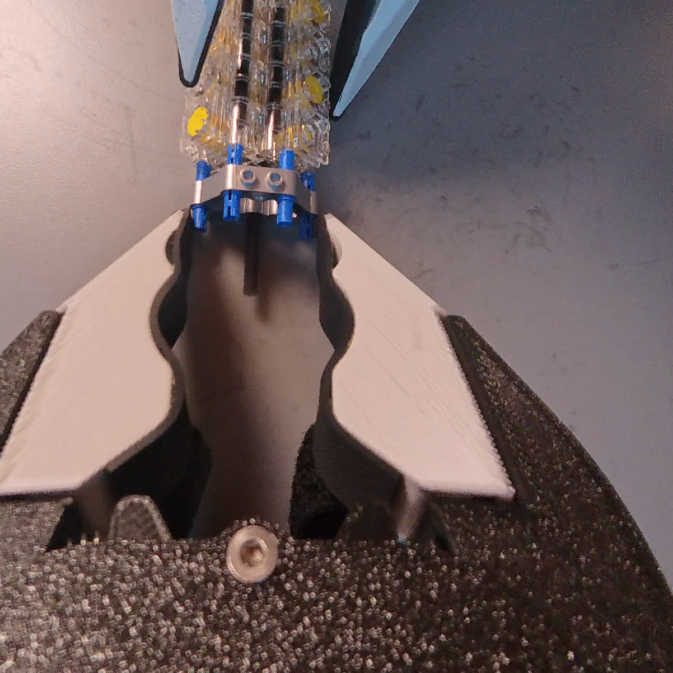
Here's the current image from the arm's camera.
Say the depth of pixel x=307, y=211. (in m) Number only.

0.142

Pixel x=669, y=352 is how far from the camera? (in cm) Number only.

19.1

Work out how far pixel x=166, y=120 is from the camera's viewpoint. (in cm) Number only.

14.5

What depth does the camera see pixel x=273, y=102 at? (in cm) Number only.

13.6

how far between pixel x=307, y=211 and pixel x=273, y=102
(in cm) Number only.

3.8

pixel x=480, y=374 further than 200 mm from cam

no

